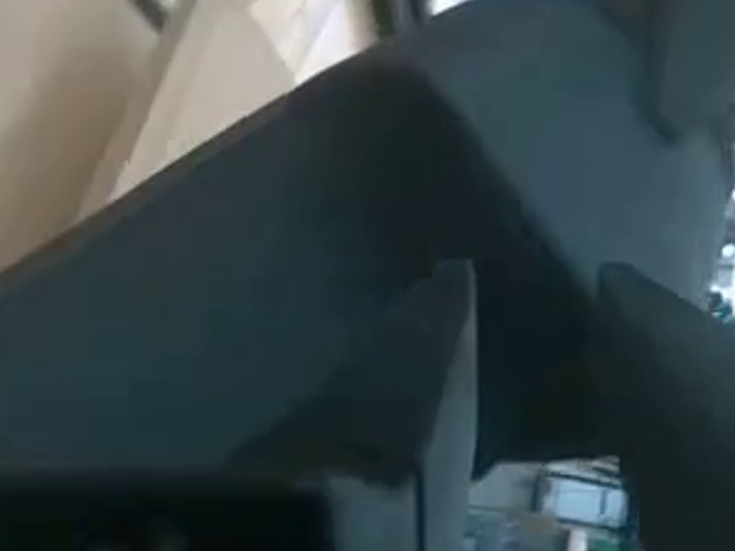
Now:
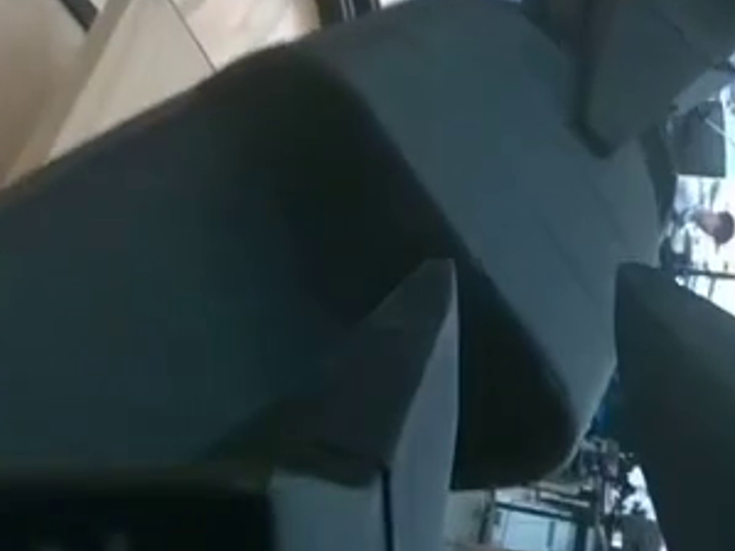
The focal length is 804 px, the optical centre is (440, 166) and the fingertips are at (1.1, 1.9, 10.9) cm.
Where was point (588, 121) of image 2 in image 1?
[658, 109]
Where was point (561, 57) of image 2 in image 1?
[630, 49]
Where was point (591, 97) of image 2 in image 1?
[660, 86]
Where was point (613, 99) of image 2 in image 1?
[681, 87]
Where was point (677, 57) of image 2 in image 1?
out of view
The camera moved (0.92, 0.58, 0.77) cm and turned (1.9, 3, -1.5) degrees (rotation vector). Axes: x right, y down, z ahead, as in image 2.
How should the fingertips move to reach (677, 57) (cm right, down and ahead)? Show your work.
Same point in image 1: out of view, so can't triangulate
Estimated depth ≈ 19.6 cm
Right of the camera = (x - centre x) · depth / focal length = (677 - 440) · 19.6 / 804 = 5.8 cm
Down from the camera = (y - centre y) · depth / focal length = (57 - 166) · 19.6 / 804 = -2.7 cm
Offset = (right, down, depth) - fingertips = (5.8, -2.7, 19.6) - (1.1, 1.9, 10.9) = (4.7, -4.6, 8.7) cm
Would closing now pinch that exact spot? no
